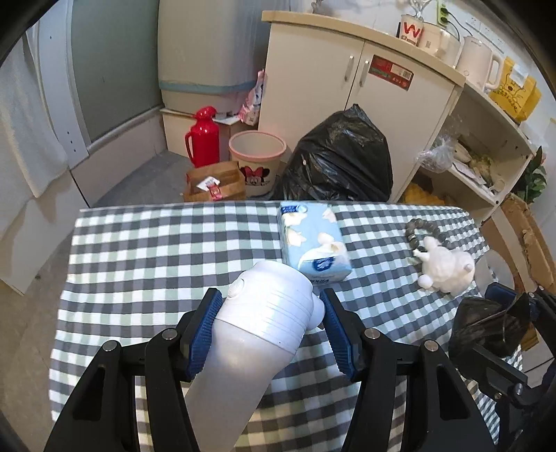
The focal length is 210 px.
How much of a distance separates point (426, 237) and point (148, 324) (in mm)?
273

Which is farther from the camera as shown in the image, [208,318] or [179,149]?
[179,149]

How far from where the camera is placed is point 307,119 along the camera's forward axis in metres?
0.758

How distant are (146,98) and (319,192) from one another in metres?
1.001

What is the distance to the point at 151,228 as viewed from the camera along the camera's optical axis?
17.2 centimetres

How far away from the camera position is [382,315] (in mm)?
158

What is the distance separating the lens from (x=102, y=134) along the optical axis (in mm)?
703

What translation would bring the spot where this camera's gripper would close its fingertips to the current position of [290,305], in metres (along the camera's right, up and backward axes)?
(0.009, 0.006, 0.041)

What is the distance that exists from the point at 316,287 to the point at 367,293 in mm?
48

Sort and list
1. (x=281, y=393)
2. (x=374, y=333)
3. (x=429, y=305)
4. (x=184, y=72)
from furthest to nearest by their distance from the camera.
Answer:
(x=184, y=72), (x=429, y=305), (x=281, y=393), (x=374, y=333)

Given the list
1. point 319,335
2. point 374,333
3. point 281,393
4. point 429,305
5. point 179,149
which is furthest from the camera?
point 179,149

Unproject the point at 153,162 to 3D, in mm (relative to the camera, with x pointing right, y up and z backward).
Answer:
(-669, 435, -1049)

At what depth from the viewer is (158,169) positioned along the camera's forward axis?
1.020 m

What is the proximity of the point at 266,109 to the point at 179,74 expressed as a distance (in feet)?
1.472

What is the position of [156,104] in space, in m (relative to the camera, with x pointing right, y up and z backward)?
(-0.621, 0.736, -0.891)

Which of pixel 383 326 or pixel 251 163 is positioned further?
pixel 251 163

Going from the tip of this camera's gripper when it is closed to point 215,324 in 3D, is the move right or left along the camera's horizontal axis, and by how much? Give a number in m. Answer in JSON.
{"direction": "left", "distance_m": 0.024}

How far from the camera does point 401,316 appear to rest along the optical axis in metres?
0.158

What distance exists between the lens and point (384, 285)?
0.177m

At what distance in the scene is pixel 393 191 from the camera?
0.790 meters

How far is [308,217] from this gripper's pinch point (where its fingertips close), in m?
0.083

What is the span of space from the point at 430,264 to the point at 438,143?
0.727 m

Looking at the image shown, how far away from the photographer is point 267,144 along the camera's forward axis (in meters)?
0.887

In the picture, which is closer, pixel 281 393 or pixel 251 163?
pixel 281 393

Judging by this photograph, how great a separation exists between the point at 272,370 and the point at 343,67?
834mm

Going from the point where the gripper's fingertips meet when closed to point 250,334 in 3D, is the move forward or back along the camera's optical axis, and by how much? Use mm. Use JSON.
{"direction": "back", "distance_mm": 51}

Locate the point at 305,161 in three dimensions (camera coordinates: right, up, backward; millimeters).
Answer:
(124, 269, -710)
